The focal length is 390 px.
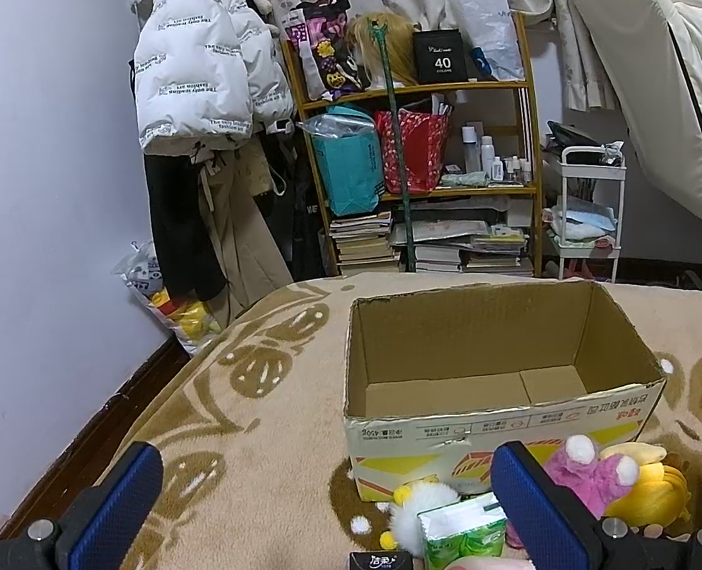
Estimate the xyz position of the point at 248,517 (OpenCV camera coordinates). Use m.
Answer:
(-0.087, 0.198, 0.282)

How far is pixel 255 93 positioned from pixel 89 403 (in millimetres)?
1033

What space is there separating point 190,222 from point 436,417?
1.003 meters

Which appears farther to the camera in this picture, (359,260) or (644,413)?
(359,260)

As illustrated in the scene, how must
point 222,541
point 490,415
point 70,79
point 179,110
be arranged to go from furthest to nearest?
1. point 70,79
2. point 179,110
3. point 222,541
4. point 490,415

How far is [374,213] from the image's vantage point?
1198 millimetres

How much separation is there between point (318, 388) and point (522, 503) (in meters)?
0.364

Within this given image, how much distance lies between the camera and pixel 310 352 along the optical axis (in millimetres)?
496

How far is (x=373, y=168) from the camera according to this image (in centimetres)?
111.3

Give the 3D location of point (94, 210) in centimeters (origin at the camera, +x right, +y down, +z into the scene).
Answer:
(-78.3, -25.5, 100.3)

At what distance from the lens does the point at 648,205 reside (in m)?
1.169

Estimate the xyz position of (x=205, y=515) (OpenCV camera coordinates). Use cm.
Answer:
(-12.9, 20.3, 28.5)

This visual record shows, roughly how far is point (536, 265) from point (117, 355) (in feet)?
4.556

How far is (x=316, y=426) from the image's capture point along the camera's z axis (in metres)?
0.375

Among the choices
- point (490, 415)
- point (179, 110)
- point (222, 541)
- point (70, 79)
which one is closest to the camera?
point (490, 415)

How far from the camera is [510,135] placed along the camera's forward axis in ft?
3.932

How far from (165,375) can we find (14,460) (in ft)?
2.130

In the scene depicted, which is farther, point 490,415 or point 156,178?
point 156,178

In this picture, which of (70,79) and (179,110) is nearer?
(179,110)

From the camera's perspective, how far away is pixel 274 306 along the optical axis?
2.101 ft

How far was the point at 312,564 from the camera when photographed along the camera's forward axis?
0.785 feet

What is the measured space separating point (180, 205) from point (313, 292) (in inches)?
23.93

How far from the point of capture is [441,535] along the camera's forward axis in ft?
0.621
